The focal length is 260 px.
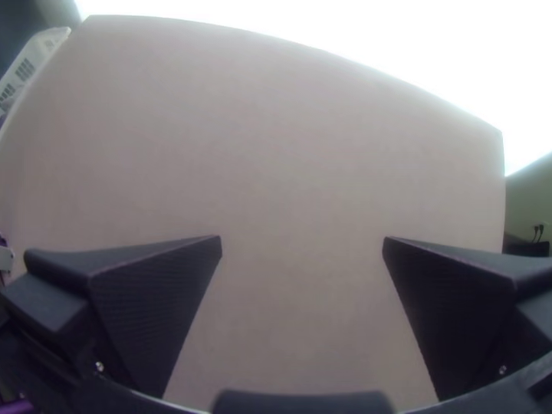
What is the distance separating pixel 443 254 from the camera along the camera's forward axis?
0.212ft

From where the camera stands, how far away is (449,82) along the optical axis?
45.9 cm

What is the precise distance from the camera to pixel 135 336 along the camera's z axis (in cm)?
5.6

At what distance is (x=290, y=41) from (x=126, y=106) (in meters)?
0.345

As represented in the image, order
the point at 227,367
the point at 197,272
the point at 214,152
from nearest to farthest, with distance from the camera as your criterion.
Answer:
the point at 197,272
the point at 227,367
the point at 214,152

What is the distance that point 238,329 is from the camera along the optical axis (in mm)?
329

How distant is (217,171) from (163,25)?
1.362ft

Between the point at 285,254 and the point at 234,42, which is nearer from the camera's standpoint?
the point at 285,254

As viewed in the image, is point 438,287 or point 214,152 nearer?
point 438,287

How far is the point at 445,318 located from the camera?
0.201 feet

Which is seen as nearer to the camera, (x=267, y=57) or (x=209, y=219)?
(x=209, y=219)

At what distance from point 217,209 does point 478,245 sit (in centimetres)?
42.9

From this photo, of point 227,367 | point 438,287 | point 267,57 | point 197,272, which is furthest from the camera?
point 267,57

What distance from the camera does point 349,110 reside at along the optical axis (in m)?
0.407

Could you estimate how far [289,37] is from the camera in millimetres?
454

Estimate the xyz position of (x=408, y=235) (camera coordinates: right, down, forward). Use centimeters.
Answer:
(19.5, 4.7, 35.7)

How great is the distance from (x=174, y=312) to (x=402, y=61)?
58.2 centimetres

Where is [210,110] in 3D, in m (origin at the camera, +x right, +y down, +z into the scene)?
(-0.112, -0.156, 0.407)

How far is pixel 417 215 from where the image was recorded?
36.5 cm

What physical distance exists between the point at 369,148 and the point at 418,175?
96 mm

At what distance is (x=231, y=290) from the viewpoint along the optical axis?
341 millimetres

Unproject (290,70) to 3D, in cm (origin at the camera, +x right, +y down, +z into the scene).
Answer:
(2.2, -24.3, 42.7)

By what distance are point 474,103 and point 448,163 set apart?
0.263 metres
